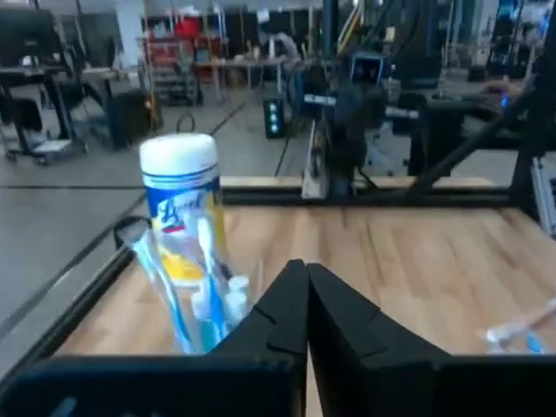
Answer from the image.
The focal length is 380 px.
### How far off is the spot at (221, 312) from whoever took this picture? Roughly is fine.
38 cm

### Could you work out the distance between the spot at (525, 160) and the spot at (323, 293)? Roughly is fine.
79 cm

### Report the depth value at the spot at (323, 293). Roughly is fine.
8 cm

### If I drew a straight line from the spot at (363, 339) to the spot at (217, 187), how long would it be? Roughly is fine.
48 cm

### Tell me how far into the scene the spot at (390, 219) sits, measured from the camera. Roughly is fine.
71 cm

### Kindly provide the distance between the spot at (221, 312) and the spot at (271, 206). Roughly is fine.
41 cm

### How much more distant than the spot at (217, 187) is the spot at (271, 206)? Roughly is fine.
24 cm

